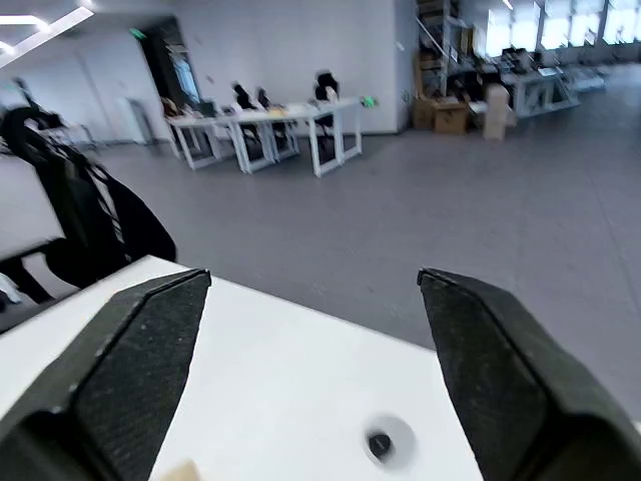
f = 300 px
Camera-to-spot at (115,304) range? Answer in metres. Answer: 0.067
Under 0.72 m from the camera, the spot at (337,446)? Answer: Yes
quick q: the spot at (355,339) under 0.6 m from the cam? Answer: Yes
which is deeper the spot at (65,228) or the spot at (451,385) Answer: spot at (65,228)
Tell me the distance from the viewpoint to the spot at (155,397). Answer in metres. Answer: 0.067
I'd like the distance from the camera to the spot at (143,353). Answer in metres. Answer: 0.065
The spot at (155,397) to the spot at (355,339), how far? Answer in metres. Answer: 0.364
